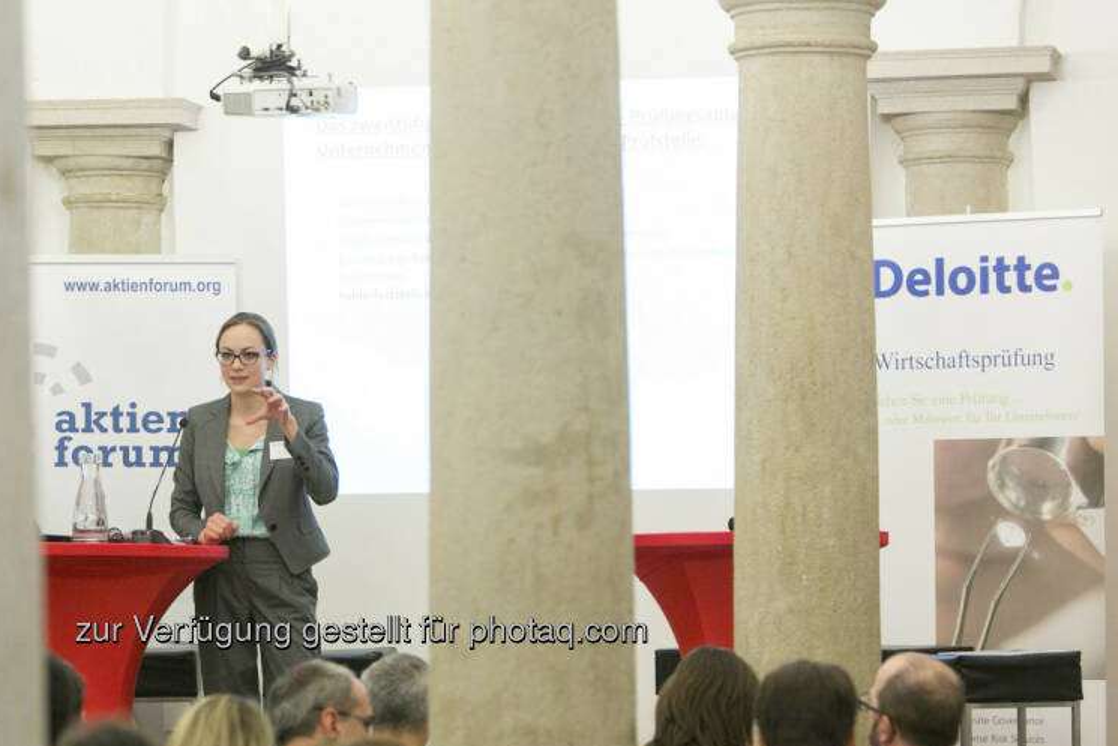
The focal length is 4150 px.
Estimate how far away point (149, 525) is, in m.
11.378
